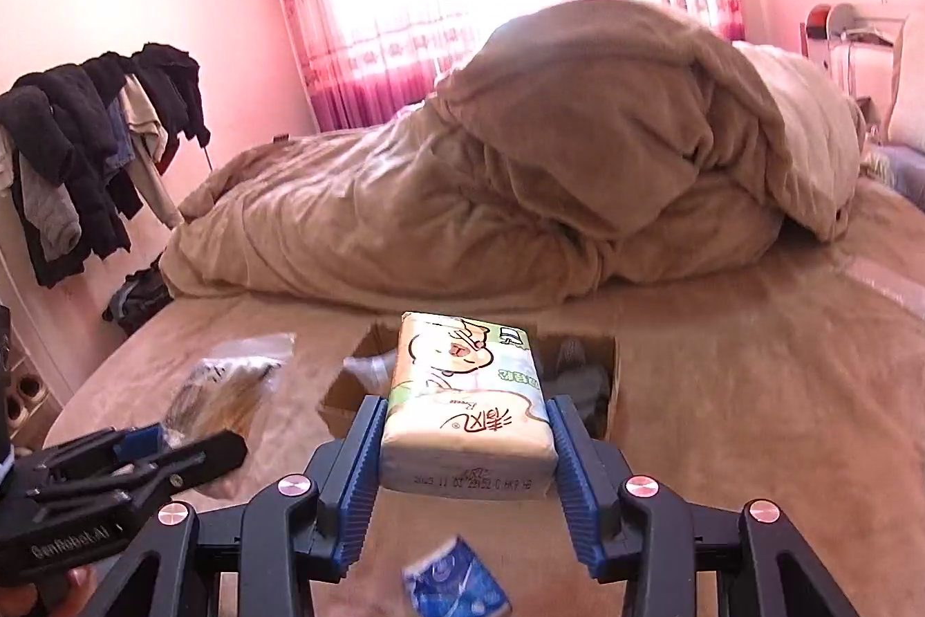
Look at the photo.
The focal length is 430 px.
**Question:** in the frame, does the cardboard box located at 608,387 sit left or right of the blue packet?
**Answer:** Right.

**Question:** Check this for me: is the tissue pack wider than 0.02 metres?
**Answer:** Yes.

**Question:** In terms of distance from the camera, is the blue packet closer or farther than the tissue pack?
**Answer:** Farther.

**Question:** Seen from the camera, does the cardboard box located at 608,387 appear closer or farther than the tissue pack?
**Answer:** Farther.

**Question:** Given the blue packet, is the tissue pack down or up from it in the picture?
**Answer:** Up.

